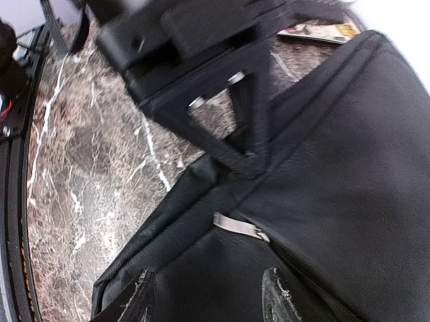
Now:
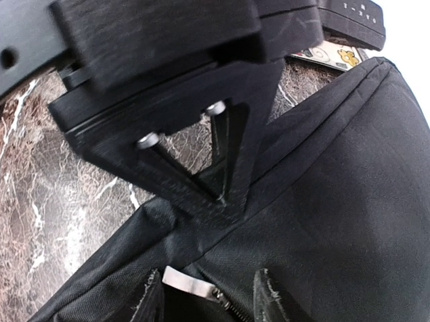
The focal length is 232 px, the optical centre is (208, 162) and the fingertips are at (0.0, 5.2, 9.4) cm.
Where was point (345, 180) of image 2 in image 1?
[348, 135]
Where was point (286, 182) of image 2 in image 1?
[298, 139]
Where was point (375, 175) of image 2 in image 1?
[375, 130]
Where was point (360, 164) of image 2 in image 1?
[360, 122]
